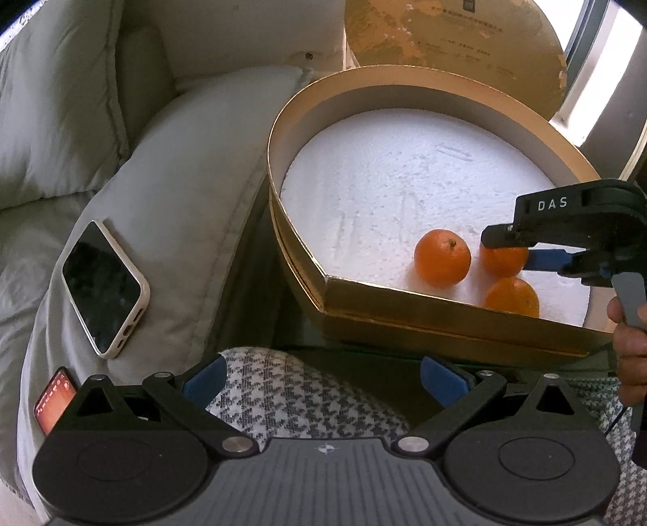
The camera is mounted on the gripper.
The spot at pixel x=179, y=63 appears at a camera distance of 422 mm.
The spot at pixel x=401, y=170 has a depth from the camera of 292 mm.
The depth at the spot at pixel x=484, y=332 is 171 mm.
Given the spot at pixel x=455, y=239 and the spot at pixel x=248, y=81, the farther one from the lens is the spot at pixel x=248, y=81.
In camera coordinates, the spot at pixel x=473, y=151 has a depth of 318 mm.
Seen from the camera, the spot at pixel x=481, y=74 lies at a depth of 315 mm.
